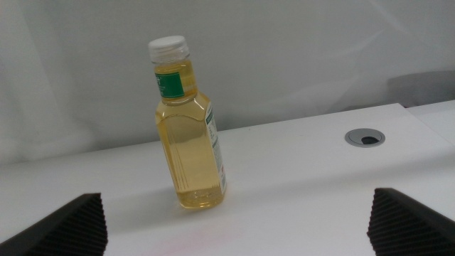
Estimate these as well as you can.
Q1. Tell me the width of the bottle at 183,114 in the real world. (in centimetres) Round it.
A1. ~6 centimetres.

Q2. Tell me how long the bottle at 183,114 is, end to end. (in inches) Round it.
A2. ~8 inches.

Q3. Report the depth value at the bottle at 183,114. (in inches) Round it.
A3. ~13 inches.

